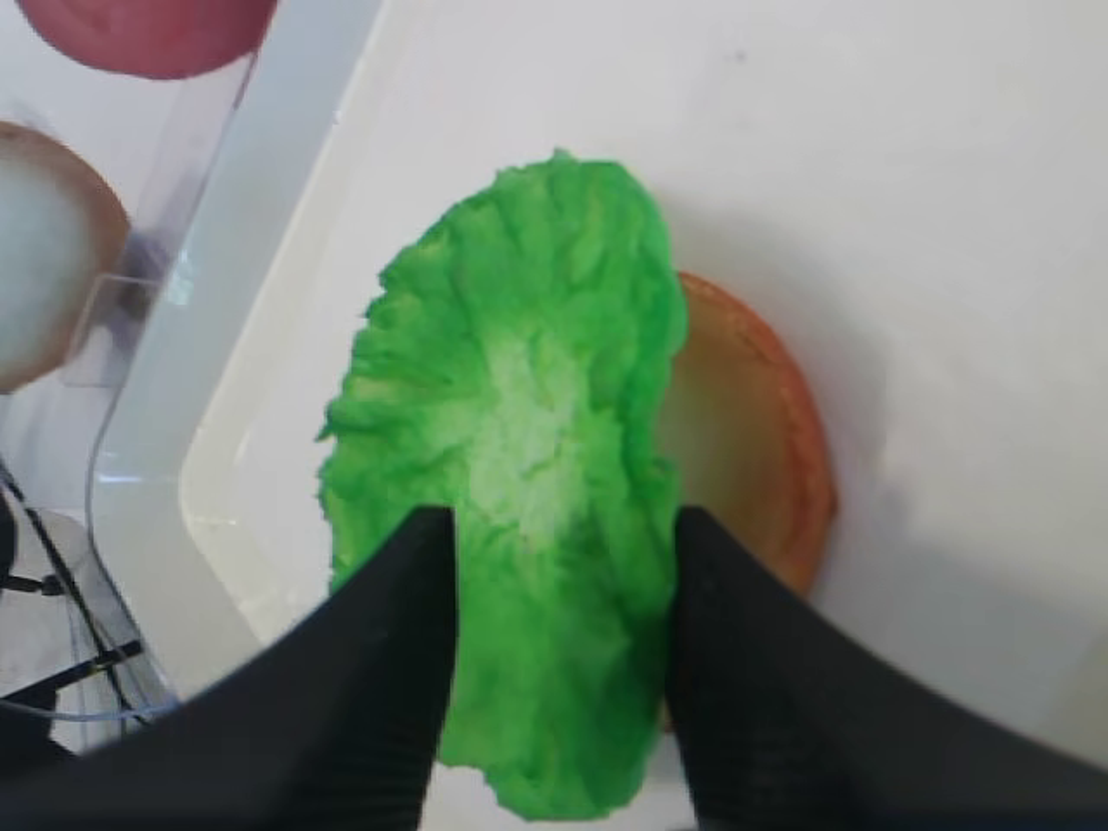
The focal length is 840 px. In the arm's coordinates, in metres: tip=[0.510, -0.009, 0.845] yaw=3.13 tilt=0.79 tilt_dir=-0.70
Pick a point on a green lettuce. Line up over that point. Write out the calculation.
Green lettuce: at (506, 381)
Going straight down, the gripper lands at: (557, 622)
Offset right in the picture ≈ -0.007 m
Offset up in the picture ≈ 0.034 m
Picture right, in the arm's axes = (cos(yaw), sin(yaw)) = (cos(3.13), sin(3.13)) = (-1.000, 0.012)
Picture up, in the arm's axes = (-sin(yaw), cos(yaw)) = (-0.012, -1.000)
Move = offset right × picture right + offset up × picture up = -0.007 × (-1.000, 0.012) + 0.034 × (-0.012, -1.000) = (0.007, -0.034) m
Target = tip + move = (0.510, -0.009) + (0.007, -0.034) = (0.517, -0.043) m
Length of the move = √(0.007² + (-0.034)²) = 0.035 m
Lined up before the move (within 0.02 m)? 0.035 ≥ 0.02, so no
